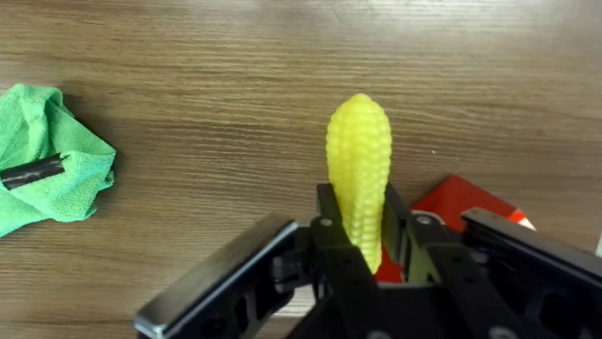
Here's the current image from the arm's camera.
What is the depth value of the spot at <280, 172>? Roughly is fine. Write numbers in words.
twenty-eight centimetres
In this picture, how far from the camera is the spot at <90, 265>? Roughly is fine. Write numbers in words.
thirty-one centimetres
I'd like to know which is nearer the camera: the spot at <43, 279> or the spot at <425, 241>.
the spot at <425, 241>
How far is the spot at <90, 265> from the spot at <159, 153>? Roughly is fine. Write numbers in words.
thirteen centimetres
So how far away from us is the spot at <159, 153> in this picture? Roughly is fine. Write numbers in words.
twenty-eight centimetres
60 centimetres: is the spot at <273, 151> farther than that from the camera?
no
Guess how far the spot at <105, 19> is from the lens. Roughly is fine. Write numbers in words.
twenty-six centimetres
